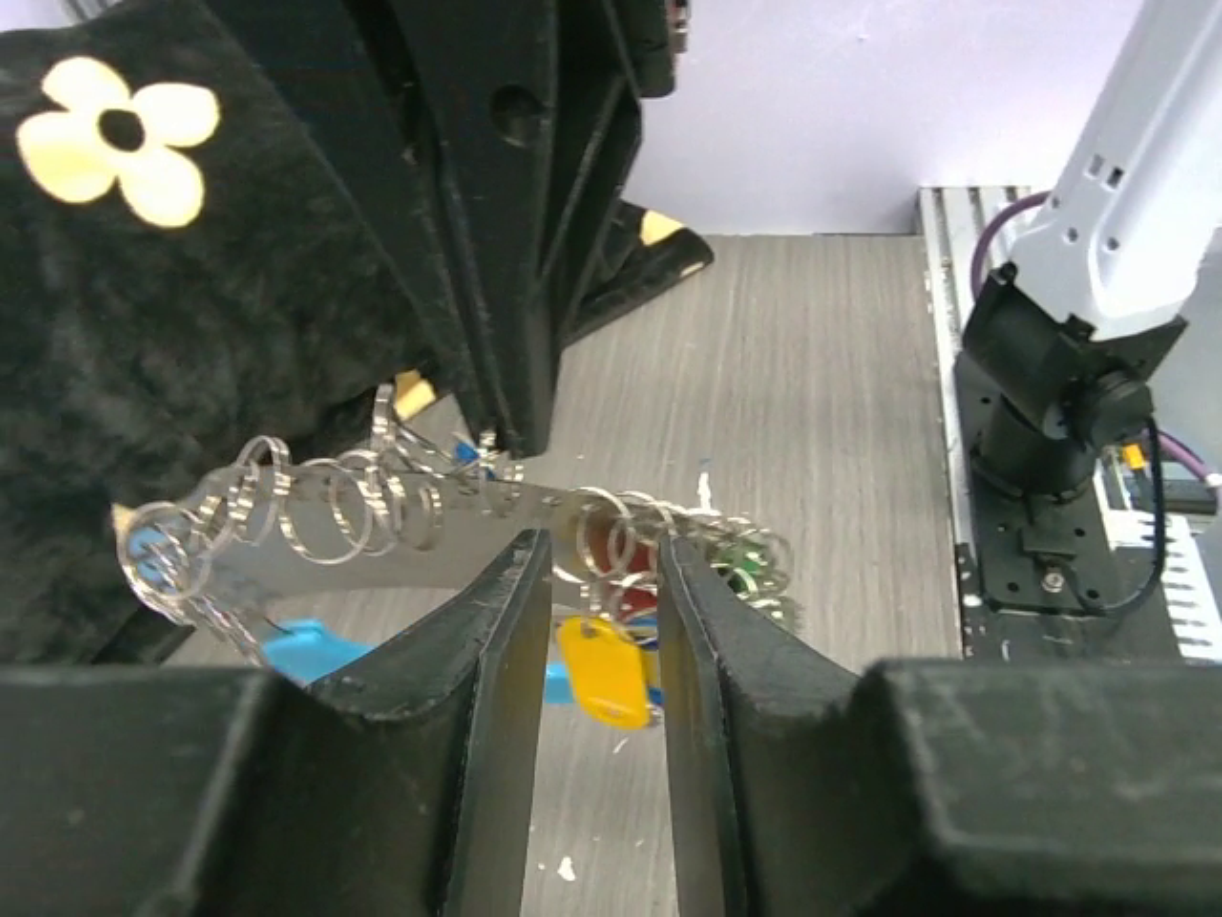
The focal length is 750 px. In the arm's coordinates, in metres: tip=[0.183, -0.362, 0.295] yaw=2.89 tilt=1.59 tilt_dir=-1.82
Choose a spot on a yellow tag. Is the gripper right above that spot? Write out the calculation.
Yellow tag: at (604, 660)
Spot straight below the gripper: (625, 629)
Error right in the image ~ -0.008 m
Error up in the image ~ 0.001 m
Image right, in the arm's axes = (cos(yaw), sin(yaw)) = (cos(2.89), sin(2.89)) = (-0.969, 0.249)
Image up, in the arm's axes = (-sin(yaw), cos(yaw)) = (-0.249, -0.969)
Move = error right * image right + error up * image up = -0.008 * (-0.969, 0.249) + 0.001 * (-0.249, -0.969) = (0.008, -0.003) m
New position = tip + move = (0.183, -0.362) + (0.008, -0.003) = (0.191, -0.365) m
Distance to move = sqrt(0.008**2 + (-0.003)**2) = 0.009 m
Lined up (within 0.02 m)? 0.009 < 0.02, so yes
